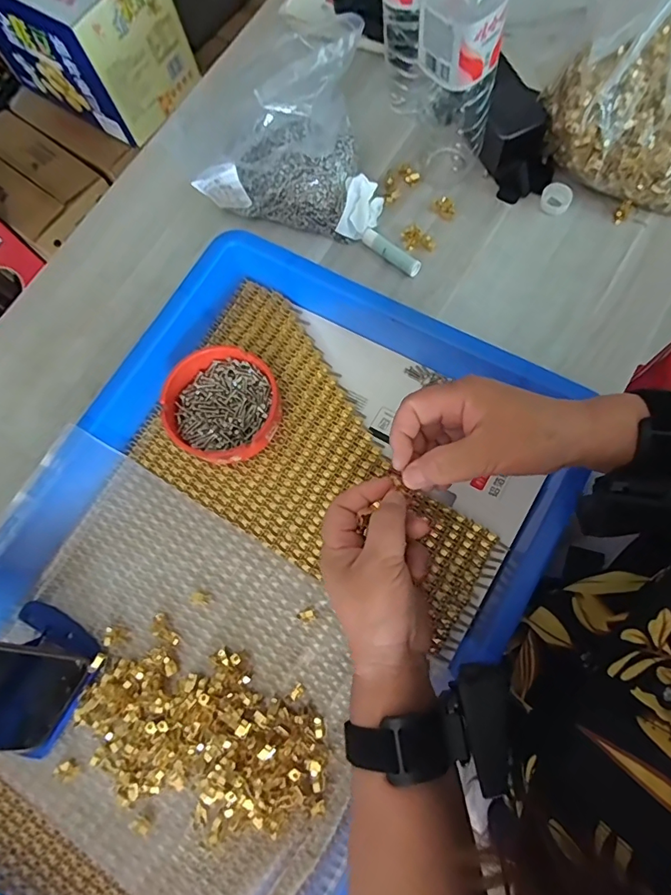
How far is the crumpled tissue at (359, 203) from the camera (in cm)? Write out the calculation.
Opposite edges: (364, 175), (346, 240)
Actual size ≈ 6.9 cm
Size in pixels = √((364 - 346)² + (240 - 175)²) = 67 px
Focal length ≈ 470 px
Distance from the camera = focal length × actual size / size in pixels = 470 × 6.9 / 67 = 48.4 cm
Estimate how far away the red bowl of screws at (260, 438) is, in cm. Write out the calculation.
Opposite edges: (159, 403), (280, 403)
Actual size ≈ 10.7 cm
Size in pixels = 280 - 159 = 121 px
Distance from the camera = focal length × actual size / size in pixels = 470 × 10.7 / 121 = 41.6 cm
